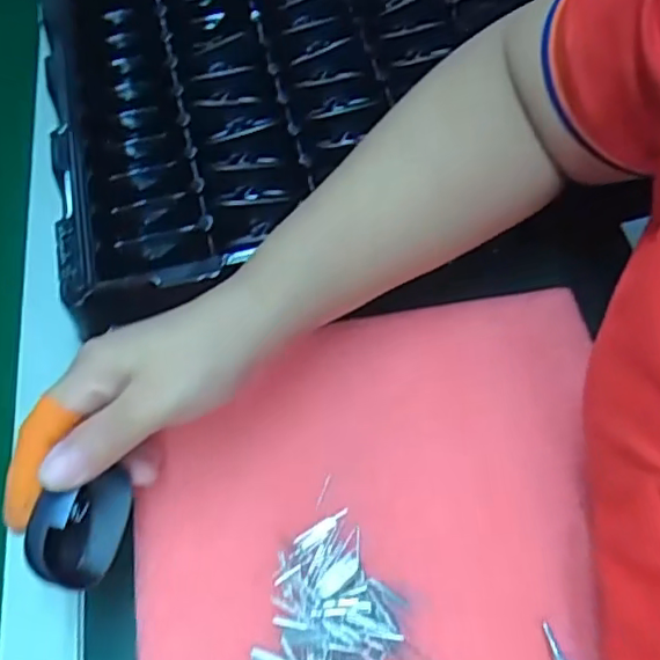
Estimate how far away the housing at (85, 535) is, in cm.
30.0
